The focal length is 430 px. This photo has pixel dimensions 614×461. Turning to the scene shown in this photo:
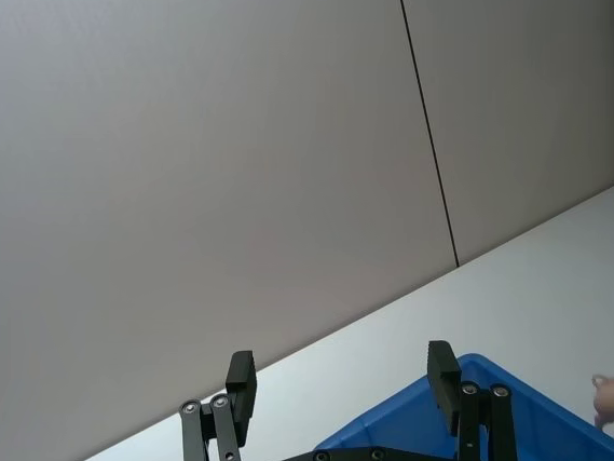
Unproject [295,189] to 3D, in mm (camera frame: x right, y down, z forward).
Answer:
(-15, -54, 557)

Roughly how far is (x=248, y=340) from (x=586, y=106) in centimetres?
68.9

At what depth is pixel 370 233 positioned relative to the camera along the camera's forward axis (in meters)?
0.613

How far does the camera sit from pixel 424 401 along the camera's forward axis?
369 mm

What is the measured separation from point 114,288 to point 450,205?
48.5 cm

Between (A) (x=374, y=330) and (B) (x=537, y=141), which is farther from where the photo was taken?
(B) (x=537, y=141)

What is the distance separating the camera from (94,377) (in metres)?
0.512

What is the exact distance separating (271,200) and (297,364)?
0.220 m

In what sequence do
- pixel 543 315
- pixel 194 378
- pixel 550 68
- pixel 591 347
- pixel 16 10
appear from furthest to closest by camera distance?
pixel 550 68, pixel 194 378, pixel 543 315, pixel 591 347, pixel 16 10

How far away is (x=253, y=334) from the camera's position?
57.7 centimetres

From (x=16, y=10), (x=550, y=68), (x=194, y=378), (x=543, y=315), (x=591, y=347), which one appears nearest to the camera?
(x=16, y=10)

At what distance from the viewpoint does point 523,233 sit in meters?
0.712

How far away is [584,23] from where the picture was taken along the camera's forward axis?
2.229 ft

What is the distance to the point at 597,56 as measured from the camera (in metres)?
0.705

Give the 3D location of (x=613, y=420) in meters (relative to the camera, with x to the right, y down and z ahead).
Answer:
(0.226, 0.140, 0.310)

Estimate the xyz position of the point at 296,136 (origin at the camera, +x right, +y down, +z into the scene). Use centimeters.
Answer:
(-1.4, -12.1, 54.3)

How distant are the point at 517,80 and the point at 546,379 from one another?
460 mm

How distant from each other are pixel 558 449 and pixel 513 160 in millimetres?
483

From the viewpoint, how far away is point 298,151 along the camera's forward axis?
54.9 cm

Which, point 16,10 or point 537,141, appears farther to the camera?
point 537,141

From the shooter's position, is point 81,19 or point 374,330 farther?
point 374,330

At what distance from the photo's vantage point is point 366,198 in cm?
59.8

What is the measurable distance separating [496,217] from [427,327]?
0.836 ft
